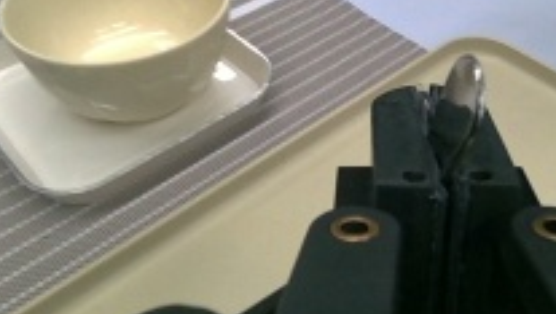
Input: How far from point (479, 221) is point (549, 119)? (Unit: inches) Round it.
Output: 12 inches or so.
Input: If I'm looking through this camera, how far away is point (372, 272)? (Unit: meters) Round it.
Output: That's 0.06 meters.
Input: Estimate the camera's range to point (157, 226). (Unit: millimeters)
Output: Roughly 289 millimeters.
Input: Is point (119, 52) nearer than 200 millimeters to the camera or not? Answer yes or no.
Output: No
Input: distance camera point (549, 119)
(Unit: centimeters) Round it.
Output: I'd say 34 centimeters.
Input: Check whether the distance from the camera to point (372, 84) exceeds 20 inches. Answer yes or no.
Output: No
